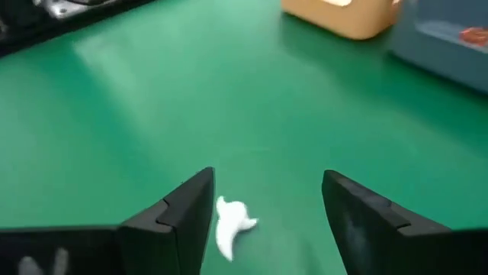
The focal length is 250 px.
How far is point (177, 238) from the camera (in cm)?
6.5
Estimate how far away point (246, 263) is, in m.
0.143
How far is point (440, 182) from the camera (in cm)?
16.3
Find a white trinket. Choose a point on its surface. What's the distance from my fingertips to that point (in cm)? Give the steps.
Where the fingertips would meet: pixel (271, 180), depth ~ 10.9 cm
White trinket: pixel (231, 224), depth ~ 15.6 cm
Forward = object depth - fingertip depth = 15.6 - 10.9 = 4.7 cm
Right of the fingertips ~ -2.1 cm
Down from the fingertips ~ 3.6 cm
Total distance = sqrt(forward**2 + right**2 + down**2) = sqrt(4.7**2 + (-2.1)**2 + 3.6**2) = 6.3 cm
